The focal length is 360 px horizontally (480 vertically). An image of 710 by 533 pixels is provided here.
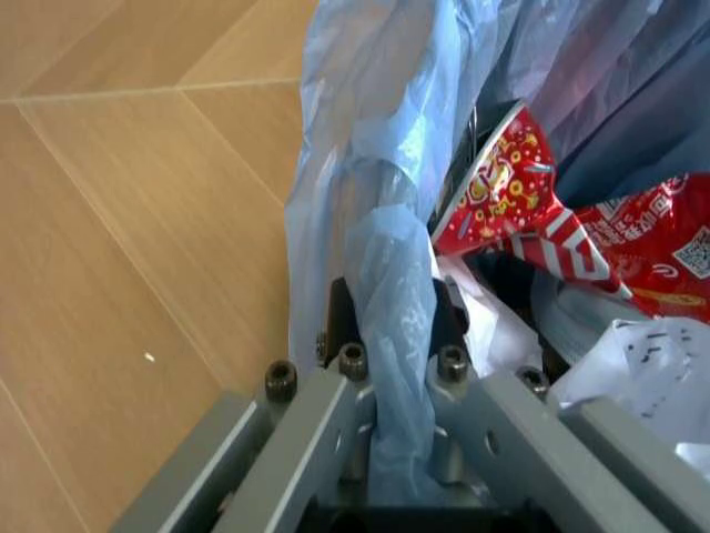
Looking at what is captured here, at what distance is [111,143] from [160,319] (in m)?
0.187

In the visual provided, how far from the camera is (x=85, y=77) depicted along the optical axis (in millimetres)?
461

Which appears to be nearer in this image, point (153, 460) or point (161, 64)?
point (153, 460)

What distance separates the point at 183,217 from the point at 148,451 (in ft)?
0.611

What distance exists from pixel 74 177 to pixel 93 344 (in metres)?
0.161

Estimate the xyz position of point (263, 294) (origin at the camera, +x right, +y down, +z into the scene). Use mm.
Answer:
(-95, 21, 382)

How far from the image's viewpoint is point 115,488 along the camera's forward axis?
33.8 cm

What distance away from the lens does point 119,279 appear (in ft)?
1.276

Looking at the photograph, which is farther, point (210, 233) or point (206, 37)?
point (206, 37)

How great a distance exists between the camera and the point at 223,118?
1.439 ft

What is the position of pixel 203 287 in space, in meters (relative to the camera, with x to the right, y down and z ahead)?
(-0.161, 0.015, 0.386)

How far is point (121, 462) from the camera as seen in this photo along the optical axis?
0.344 meters

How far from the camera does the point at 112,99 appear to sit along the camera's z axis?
451 mm

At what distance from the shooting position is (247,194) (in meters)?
0.411

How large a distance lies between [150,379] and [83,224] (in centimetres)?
16.4

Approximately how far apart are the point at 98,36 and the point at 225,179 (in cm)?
25.5

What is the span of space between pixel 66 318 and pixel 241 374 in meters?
0.199

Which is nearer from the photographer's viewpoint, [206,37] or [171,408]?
[171,408]

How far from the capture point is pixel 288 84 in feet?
1.471

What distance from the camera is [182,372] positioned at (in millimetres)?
364

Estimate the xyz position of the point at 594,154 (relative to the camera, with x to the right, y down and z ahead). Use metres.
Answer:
(0.135, -0.048, 0.201)
